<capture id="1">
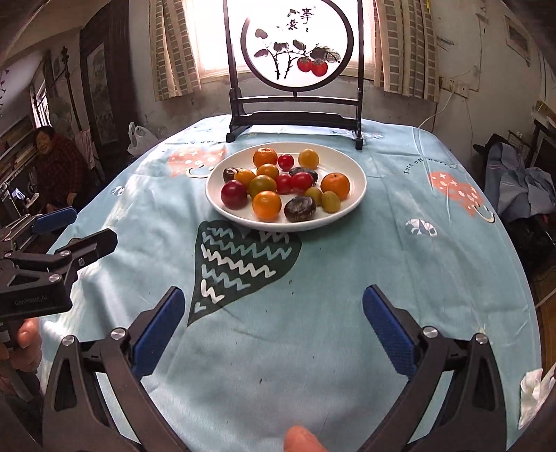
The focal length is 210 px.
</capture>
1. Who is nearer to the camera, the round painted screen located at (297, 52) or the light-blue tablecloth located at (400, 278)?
the light-blue tablecloth
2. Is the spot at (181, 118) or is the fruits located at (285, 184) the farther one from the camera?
the spot at (181, 118)
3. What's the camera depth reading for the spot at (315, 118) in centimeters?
51.8 cm
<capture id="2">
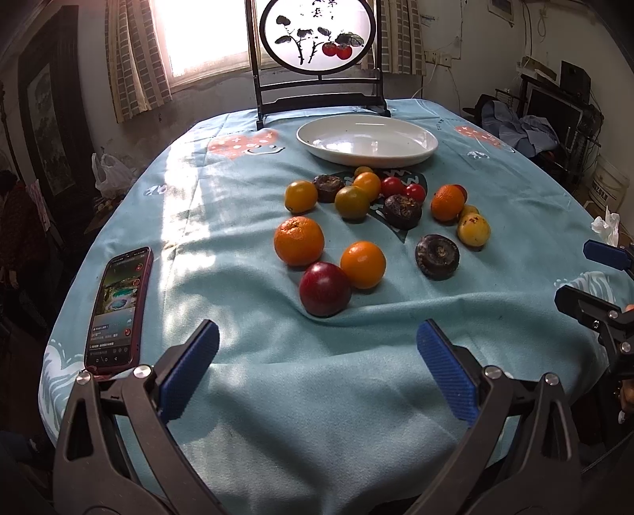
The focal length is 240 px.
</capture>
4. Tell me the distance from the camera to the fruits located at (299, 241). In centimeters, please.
20.6 cm
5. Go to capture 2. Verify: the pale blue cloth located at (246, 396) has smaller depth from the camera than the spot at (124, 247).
yes
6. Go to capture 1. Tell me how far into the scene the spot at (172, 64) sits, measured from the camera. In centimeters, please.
88.0 cm
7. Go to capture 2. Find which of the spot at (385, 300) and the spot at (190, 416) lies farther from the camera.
the spot at (385, 300)
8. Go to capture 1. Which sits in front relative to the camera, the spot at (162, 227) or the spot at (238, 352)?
the spot at (238, 352)
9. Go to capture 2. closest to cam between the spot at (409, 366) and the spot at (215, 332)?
the spot at (215, 332)
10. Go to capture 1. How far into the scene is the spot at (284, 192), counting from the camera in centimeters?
32.9 cm
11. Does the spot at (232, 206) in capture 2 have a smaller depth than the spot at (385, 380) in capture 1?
no
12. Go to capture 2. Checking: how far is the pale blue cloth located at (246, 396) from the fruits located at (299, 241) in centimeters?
13.0 cm
